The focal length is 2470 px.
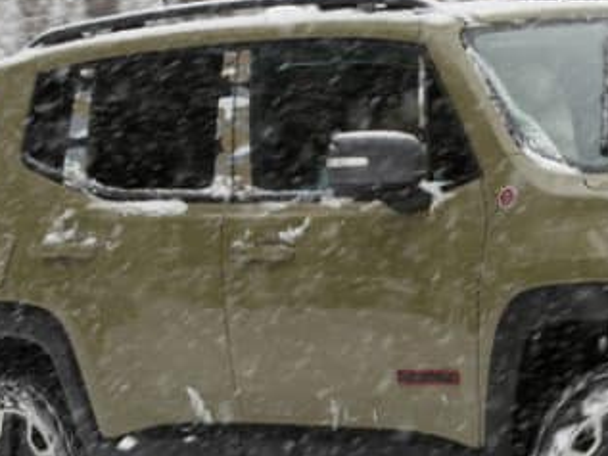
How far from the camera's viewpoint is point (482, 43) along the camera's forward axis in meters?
7.33

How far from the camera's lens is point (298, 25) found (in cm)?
769

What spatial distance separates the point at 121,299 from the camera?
317 inches

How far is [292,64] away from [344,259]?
2.33 ft

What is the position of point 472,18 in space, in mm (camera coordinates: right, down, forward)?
(505, -628, 7396)

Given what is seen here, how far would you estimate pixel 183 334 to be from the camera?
7844 mm

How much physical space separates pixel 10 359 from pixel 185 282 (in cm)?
113

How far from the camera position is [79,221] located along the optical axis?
8.29 m

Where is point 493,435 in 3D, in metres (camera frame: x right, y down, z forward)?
(0.54, 0.59, 6.97)

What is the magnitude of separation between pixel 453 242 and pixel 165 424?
137 cm

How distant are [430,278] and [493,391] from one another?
15.7 inches

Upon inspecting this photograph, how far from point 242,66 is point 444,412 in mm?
1407

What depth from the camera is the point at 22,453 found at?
28.1 feet

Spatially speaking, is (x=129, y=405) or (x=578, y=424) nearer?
(x=578, y=424)

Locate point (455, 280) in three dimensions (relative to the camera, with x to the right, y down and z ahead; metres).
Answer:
(0.43, 0.15, 7.04)

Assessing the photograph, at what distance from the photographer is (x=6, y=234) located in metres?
8.57

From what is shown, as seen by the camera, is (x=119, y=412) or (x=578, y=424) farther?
(x=119, y=412)

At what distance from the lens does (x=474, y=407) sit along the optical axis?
699cm

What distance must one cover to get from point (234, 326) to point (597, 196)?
1.43 m

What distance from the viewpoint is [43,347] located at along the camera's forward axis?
8374mm
